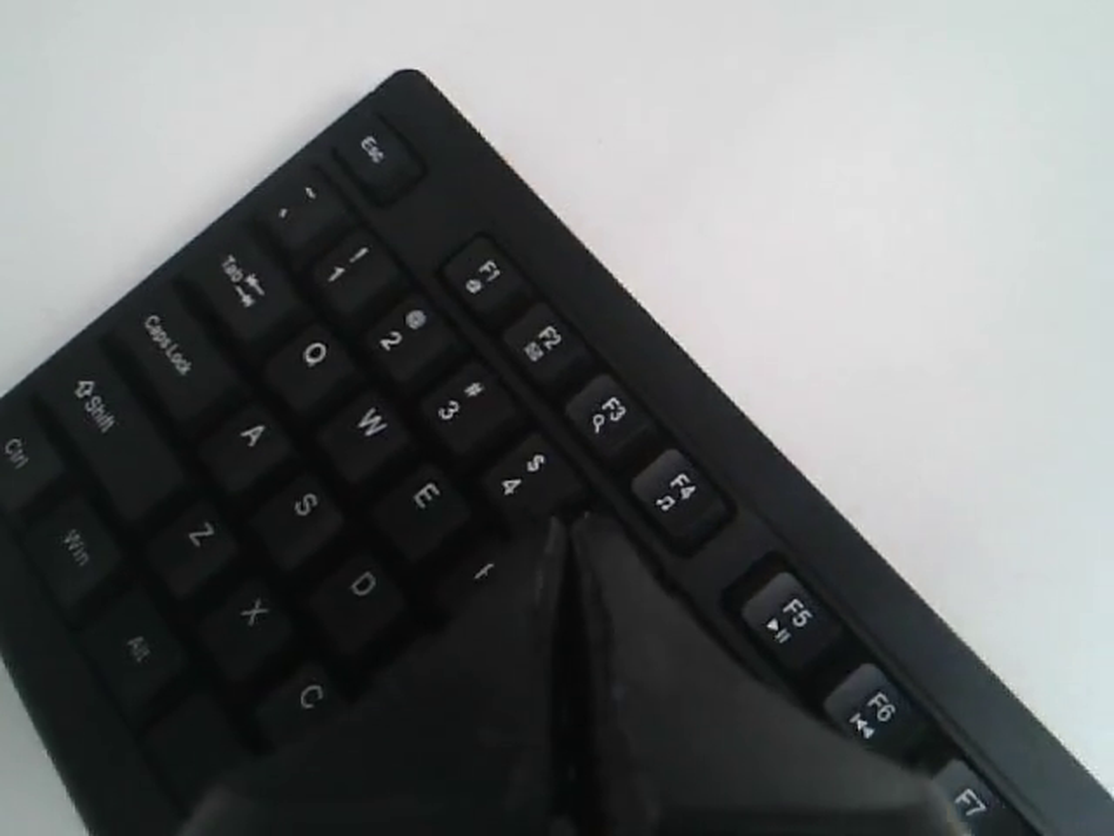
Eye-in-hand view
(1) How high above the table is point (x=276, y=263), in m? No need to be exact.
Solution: 0.02
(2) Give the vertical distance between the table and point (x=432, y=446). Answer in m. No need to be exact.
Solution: 0.02
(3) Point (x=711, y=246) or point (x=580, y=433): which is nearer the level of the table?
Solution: point (x=711, y=246)
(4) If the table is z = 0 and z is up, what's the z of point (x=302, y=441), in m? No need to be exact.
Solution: 0.02
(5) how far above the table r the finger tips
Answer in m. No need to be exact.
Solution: 0.05
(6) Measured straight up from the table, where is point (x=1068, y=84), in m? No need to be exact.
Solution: 0.00
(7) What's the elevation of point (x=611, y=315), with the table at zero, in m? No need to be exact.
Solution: 0.02
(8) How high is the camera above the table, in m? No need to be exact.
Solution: 0.18
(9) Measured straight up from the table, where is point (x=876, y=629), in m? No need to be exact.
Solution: 0.02
